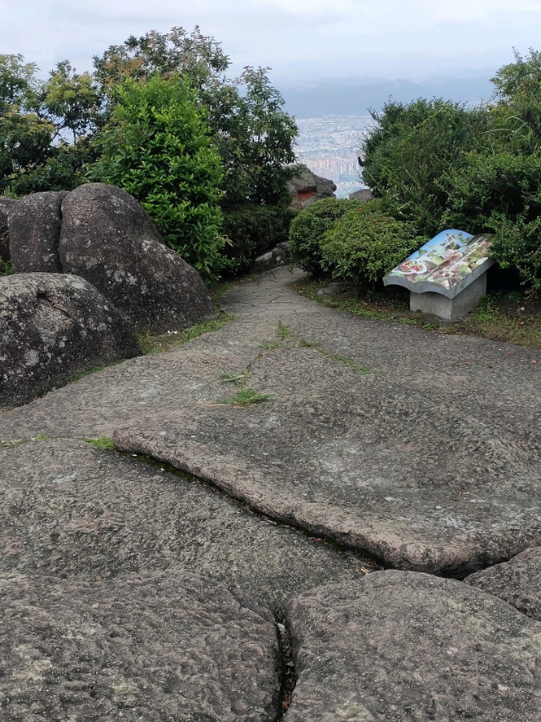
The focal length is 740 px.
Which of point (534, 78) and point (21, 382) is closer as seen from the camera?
point (21, 382)

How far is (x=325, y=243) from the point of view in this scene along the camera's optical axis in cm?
906

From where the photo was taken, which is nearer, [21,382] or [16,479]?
[16,479]

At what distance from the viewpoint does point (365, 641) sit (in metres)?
2.29

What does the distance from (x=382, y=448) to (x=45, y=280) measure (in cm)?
347

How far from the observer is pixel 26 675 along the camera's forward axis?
2.11 m

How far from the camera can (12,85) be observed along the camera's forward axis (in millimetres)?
14508

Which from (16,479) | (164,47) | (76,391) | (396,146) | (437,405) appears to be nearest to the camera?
(16,479)

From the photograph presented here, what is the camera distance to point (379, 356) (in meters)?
6.43

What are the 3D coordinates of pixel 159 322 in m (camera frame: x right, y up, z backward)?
(-1.14, 0.39, -7.60)

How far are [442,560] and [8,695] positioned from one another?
5.55 ft

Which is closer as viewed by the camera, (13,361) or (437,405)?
(437,405)

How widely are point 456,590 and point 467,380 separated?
3235 millimetres

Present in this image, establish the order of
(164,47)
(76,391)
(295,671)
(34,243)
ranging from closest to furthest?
1. (295,671)
2. (76,391)
3. (34,243)
4. (164,47)

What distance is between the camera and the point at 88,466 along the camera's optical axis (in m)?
3.98

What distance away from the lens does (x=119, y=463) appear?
13.2ft

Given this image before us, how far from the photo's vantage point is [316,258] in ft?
32.9

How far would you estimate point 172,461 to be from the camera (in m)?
3.89

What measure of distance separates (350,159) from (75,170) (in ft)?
21.9

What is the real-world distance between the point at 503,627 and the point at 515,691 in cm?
30

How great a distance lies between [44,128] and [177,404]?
413 inches

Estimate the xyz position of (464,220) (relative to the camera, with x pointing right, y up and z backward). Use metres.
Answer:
(2.18, 1.57, -8.37)

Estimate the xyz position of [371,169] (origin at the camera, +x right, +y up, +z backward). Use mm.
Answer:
(1772, 3364, -13094)
